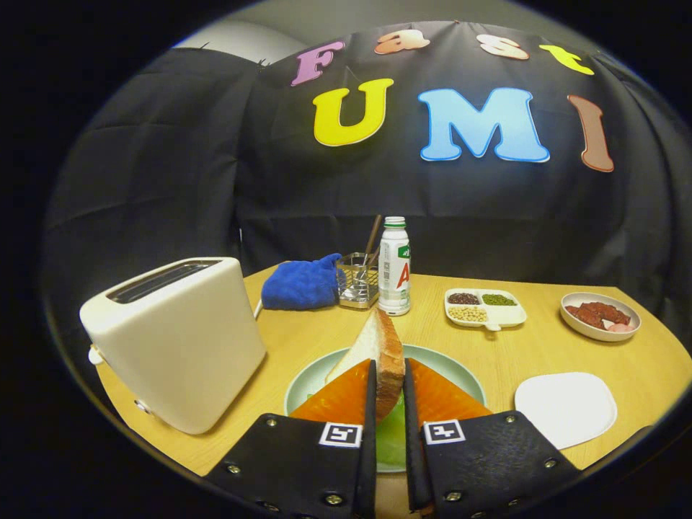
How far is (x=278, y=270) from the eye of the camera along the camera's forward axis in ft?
1.785

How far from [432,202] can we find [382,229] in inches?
6.52

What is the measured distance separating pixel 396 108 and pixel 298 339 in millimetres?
734

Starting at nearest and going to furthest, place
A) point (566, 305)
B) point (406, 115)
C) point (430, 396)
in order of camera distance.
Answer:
point (430, 396) < point (566, 305) < point (406, 115)

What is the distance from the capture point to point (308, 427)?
0.063 m

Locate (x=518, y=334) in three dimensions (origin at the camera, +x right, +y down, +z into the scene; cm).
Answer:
(28.3, 14.4, 29.8)

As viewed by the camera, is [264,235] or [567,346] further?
[264,235]

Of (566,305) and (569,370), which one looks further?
(566,305)

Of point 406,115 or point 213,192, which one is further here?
point 213,192

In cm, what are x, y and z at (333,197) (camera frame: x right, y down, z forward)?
(-4.6, -22.6, 73.8)

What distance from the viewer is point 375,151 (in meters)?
0.631

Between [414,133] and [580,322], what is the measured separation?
659mm

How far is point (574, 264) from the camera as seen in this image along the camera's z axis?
1.369ft

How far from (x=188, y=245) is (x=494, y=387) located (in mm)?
1093

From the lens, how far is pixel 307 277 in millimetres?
500

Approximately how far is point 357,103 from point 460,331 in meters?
0.807

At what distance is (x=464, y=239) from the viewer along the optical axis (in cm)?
56.0

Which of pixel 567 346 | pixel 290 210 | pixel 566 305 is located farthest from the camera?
pixel 290 210

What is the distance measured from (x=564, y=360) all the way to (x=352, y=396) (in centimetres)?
33.5

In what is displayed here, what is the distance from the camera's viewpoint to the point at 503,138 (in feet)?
1.392

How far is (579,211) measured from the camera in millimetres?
374

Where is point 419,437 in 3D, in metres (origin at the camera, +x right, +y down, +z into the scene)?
(0.022, 0.072, 0.057)

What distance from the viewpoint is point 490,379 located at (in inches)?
8.58
